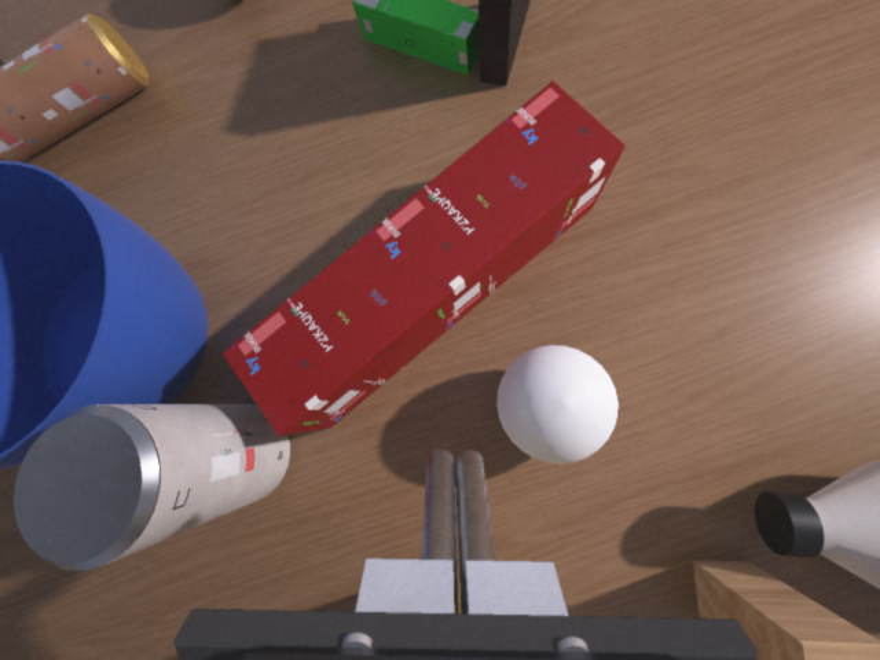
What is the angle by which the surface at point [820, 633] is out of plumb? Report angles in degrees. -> 0°
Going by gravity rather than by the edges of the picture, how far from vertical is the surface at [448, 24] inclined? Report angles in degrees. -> 90°
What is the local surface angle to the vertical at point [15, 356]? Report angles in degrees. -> 18°
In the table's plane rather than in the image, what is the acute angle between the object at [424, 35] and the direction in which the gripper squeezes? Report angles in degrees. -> 26°
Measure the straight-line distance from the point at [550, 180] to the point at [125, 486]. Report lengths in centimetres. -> 24.0 centimetres
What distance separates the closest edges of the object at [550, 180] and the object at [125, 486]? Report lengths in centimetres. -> 2.4 centimetres
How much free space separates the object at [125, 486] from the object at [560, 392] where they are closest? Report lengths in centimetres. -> 14.3 centimetres
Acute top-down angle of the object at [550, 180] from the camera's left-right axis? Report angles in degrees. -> 40°
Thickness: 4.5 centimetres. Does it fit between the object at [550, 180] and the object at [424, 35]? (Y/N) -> Y
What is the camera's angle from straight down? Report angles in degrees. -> 12°
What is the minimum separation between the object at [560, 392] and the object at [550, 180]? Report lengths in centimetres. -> 4.7 centimetres
